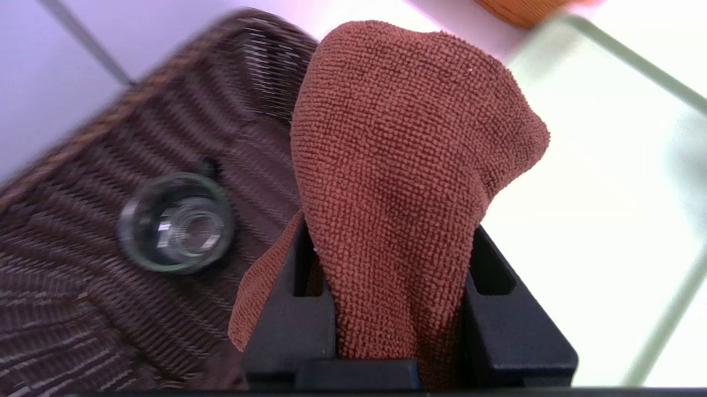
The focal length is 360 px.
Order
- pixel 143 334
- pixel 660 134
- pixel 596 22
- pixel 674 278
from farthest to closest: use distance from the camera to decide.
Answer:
pixel 596 22
pixel 660 134
pixel 674 278
pixel 143 334

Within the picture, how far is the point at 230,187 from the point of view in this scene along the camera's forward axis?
1.076 ft

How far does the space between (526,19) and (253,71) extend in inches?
11.99

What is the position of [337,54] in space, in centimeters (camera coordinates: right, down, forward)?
(-0.4, -3.5, 8.5)

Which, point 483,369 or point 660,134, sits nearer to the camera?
point 483,369

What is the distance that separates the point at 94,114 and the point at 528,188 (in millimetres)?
368

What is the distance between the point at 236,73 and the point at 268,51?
1.35 inches

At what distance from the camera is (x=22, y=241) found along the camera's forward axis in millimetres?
239

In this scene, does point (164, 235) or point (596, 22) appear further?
point (596, 22)

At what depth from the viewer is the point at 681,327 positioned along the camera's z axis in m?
0.313

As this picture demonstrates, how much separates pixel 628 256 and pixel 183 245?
0.404m

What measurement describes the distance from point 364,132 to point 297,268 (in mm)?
38

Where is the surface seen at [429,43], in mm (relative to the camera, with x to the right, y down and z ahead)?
(17, -35, 80)

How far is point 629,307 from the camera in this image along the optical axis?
31.5 centimetres

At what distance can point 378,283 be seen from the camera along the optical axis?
0.259 ft

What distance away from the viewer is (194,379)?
0.915 feet

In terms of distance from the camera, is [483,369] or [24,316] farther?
[24,316]

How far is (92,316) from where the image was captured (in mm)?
280

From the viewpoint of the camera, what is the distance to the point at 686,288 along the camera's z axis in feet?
1.056

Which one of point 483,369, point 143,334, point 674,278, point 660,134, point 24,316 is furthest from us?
point 660,134

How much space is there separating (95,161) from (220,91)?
0.107 metres

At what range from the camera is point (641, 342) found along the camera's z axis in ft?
1.003

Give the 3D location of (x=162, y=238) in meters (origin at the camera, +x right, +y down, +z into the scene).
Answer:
(-0.158, 0.031, 0.295)
